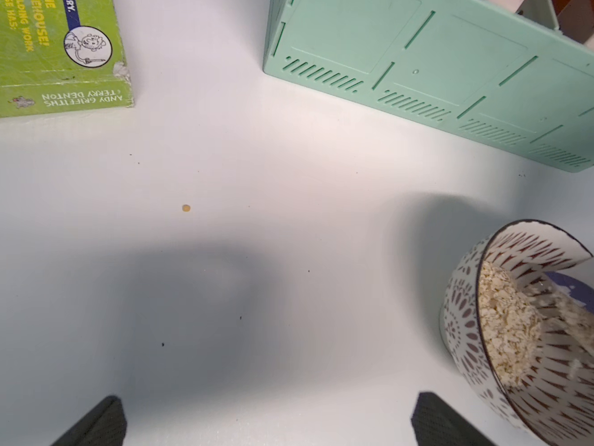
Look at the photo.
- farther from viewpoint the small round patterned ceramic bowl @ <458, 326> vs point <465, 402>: point <465, 402>
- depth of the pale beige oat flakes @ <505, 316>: 21.2 centimeters
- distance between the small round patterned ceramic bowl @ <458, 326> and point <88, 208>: 21.1 centimeters
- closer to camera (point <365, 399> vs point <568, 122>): point <365, 399>
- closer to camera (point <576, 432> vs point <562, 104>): point <576, 432>
